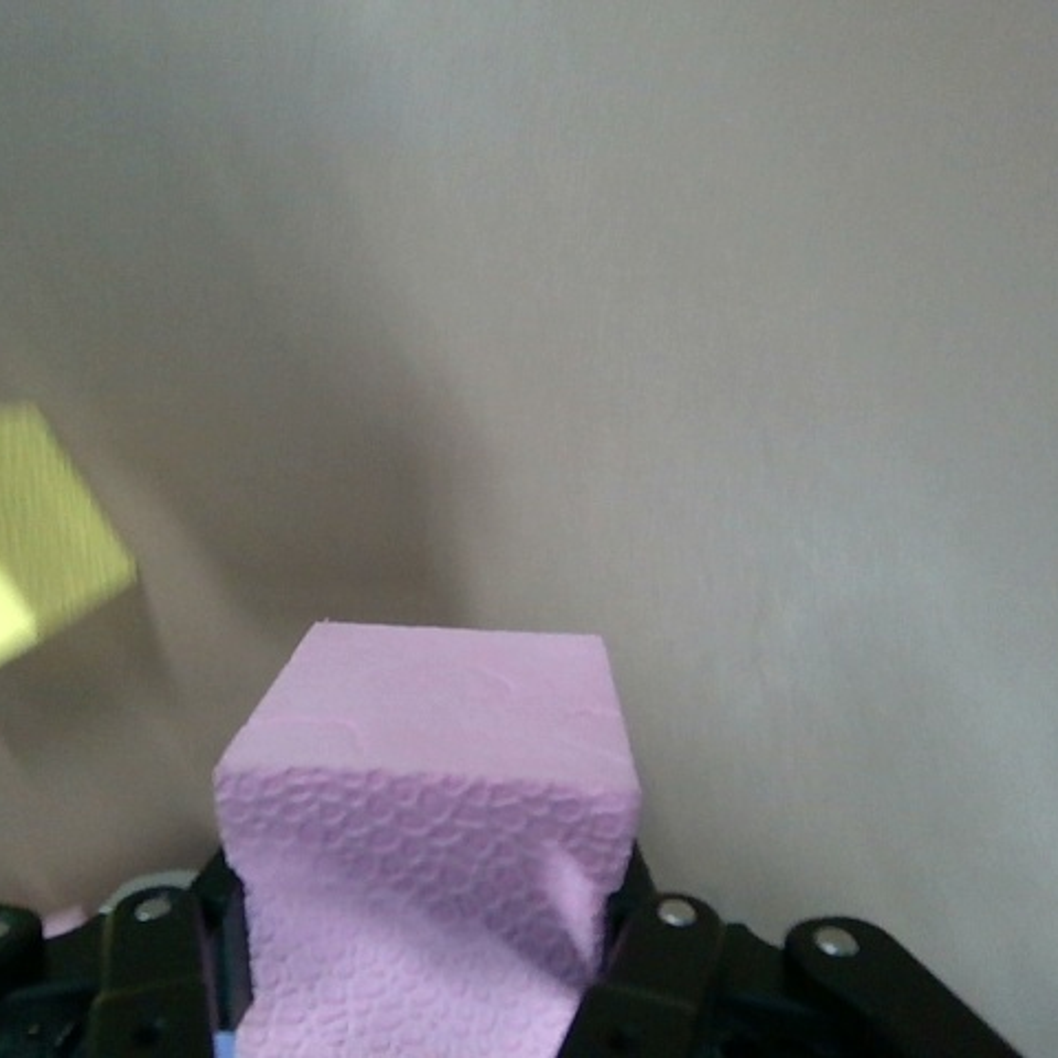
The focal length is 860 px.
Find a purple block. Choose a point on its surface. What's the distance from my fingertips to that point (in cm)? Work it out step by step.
Where the fingertips would meet: at (440, 861), depth: about 16.4 cm
Purple block: at (430, 783), depth: about 11.8 cm
Forward = object depth - fingertip depth = 11.8 - 16.4 = -4.6 cm
Right of the fingertips: about 0.2 cm
Down from the fingertips: about -2.8 cm
Distance = sqrt(forward^2 + right^2 + down^2) = sqrt((-4.6)^2 + 0.2^2 + (-2.8)^2) = 5.4 cm
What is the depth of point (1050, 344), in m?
0.250
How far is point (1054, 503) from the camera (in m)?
0.260
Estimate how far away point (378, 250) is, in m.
0.249
